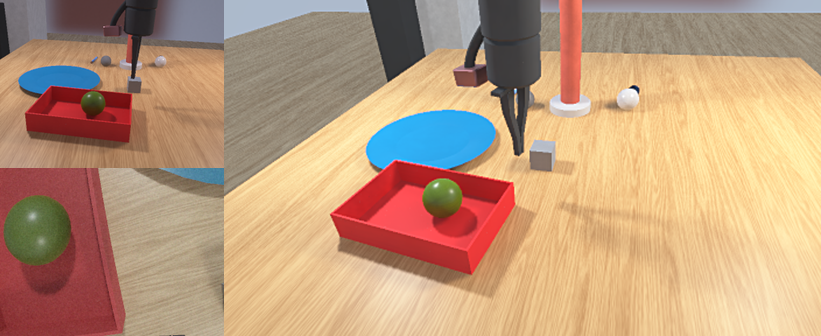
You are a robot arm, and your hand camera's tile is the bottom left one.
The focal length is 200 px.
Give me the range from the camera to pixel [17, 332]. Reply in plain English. Estimated at 170 mm.
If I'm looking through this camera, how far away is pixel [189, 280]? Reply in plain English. Depth: 168 mm.
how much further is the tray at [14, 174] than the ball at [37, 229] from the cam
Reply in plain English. It's 60 mm deeper.
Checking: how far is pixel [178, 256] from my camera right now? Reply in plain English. 169 mm.
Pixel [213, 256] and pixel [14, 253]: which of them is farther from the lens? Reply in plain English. My answer is pixel [213, 256].
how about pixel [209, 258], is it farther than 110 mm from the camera yes
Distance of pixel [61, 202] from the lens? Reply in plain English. Looks like 179 mm.
